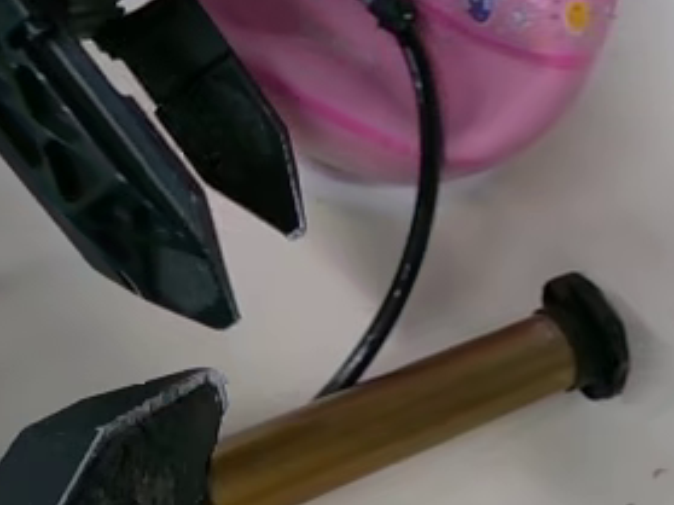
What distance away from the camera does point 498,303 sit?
0.351 meters

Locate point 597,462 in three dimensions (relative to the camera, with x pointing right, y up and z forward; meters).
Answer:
(0.089, -0.072, 0.311)

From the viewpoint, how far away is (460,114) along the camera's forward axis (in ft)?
1.029

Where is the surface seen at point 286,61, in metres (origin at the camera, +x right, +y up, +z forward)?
(-0.016, 0.064, 0.332)

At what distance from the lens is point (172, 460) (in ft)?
0.288

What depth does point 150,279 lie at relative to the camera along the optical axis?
216mm

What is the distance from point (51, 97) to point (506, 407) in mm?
170

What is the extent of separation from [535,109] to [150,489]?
247 millimetres

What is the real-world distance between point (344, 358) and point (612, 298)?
105mm

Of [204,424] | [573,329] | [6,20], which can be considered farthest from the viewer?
[573,329]

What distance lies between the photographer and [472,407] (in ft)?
0.973

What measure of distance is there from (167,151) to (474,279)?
0.176m

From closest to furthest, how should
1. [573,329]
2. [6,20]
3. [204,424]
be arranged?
[204,424] → [6,20] → [573,329]

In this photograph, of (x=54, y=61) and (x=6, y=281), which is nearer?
(x=54, y=61)

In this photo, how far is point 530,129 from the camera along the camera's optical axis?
0.310 m

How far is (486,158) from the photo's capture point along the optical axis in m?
0.316

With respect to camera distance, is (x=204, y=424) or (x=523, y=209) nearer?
(x=204, y=424)

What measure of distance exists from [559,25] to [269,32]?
99mm

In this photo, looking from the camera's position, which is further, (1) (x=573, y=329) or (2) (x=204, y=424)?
(1) (x=573, y=329)

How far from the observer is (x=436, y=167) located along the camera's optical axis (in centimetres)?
31.2

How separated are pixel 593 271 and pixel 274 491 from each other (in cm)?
15.7

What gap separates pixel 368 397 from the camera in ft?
0.964

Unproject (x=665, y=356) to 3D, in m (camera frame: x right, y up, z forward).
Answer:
(0.121, -0.038, 0.335)
